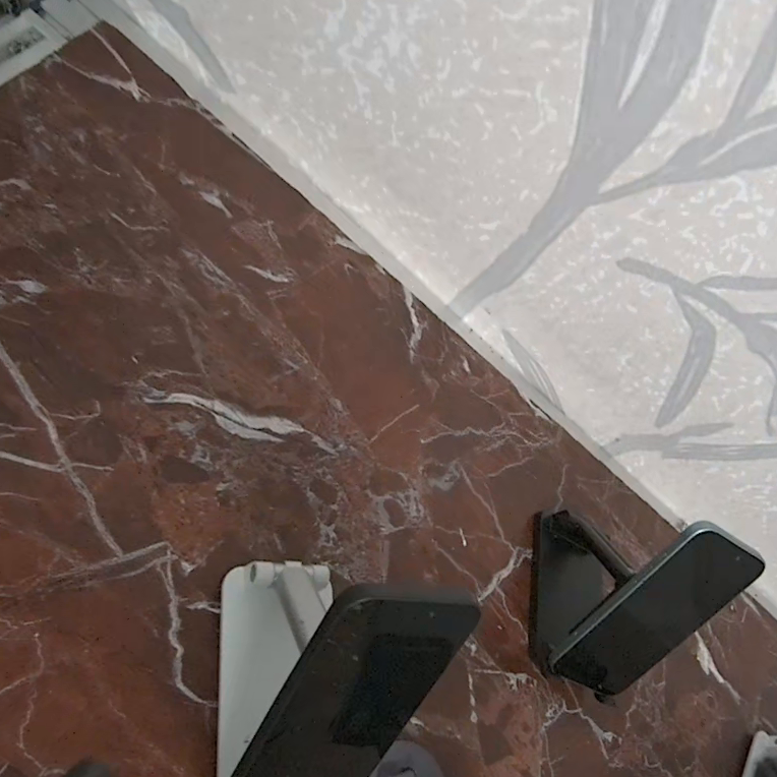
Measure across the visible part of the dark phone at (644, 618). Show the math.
Real span ~ 14.3 cm
Edges: (574, 680), (735, 541)
Span in pixels = sqrt((735 - 574)**2 + (680 - 541)**2) = 213 px
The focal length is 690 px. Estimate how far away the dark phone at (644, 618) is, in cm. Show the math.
Depth = focal length * real span / span in pixels = 690 * 14.3 / 213 = 46.3 cm
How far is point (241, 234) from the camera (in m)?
0.48
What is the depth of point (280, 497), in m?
0.42
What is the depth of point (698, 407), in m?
0.61
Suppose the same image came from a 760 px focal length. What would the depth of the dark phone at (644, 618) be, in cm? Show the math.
Depth = focal length * real span / span in pixels = 760 * 14.3 / 213 = 51.0 cm
